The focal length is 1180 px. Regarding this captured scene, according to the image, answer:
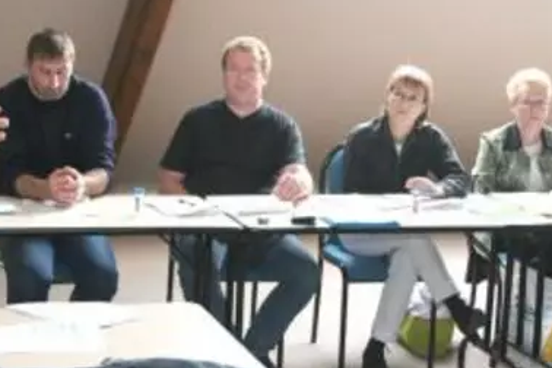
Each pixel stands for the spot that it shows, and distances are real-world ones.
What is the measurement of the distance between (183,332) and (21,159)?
5.92ft

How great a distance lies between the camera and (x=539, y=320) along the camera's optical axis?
160 inches

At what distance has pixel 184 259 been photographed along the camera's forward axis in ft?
12.9

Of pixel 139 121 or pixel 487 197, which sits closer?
pixel 487 197

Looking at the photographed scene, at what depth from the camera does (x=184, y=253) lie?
3.94 metres

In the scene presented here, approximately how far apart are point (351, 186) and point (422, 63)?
5.89 ft

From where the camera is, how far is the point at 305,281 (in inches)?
156

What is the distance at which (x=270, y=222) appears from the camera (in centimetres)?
361

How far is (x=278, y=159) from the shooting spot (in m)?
4.26

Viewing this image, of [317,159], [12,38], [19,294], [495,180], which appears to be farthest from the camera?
[317,159]

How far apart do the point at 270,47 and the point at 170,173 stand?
164 centimetres

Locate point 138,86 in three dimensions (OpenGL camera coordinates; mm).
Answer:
(-638, 449, -5422)

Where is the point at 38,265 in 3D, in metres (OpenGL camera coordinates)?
(-0.75, -0.26, -3.69)

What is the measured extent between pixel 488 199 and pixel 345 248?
54cm

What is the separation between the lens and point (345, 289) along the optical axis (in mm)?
4086

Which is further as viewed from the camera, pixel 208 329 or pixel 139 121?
pixel 139 121

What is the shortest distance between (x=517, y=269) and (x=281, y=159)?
3.08ft

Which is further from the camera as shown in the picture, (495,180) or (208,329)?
(495,180)

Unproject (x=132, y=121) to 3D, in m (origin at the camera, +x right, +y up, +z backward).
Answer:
(-0.71, 0.31, -5.79)

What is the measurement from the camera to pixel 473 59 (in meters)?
6.05

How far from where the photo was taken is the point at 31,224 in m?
3.44

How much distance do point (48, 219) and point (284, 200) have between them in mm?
821

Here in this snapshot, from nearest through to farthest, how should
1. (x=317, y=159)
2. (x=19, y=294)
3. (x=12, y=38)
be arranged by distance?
(x=19, y=294), (x=12, y=38), (x=317, y=159)
